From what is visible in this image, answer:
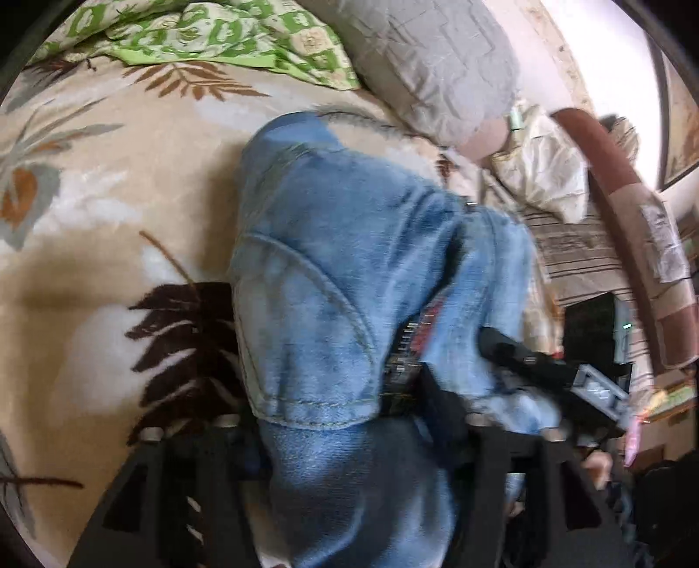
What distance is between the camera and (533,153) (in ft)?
1.733

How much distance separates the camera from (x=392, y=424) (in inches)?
3.49

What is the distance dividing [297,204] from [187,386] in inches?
3.33

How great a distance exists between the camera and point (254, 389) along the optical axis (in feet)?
0.254

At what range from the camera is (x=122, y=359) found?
7.7cm

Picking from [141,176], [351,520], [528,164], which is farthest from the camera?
[528,164]

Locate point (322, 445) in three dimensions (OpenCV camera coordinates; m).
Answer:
(-0.008, 0.045, 0.075)

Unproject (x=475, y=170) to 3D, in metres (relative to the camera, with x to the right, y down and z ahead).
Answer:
(0.307, -0.312, 0.537)

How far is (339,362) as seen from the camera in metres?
0.080

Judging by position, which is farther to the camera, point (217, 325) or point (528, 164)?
point (528, 164)

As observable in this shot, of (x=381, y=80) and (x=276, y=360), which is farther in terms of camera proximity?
(x=381, y=80)

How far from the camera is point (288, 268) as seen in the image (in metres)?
0.084

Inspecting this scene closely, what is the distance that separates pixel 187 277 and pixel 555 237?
82.4 centimetres

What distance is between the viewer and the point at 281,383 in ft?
0.246

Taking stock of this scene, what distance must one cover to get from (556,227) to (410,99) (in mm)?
588

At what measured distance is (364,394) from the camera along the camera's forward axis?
0.268 feet

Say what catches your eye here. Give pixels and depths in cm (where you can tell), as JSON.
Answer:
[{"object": "grey pillow", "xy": [436, 65]}, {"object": "dark patterned belt", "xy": [406, 363], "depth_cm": 10.5}, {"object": "green patterned cloth", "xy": [227, 39]}]

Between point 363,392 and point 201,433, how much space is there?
70 millimetres
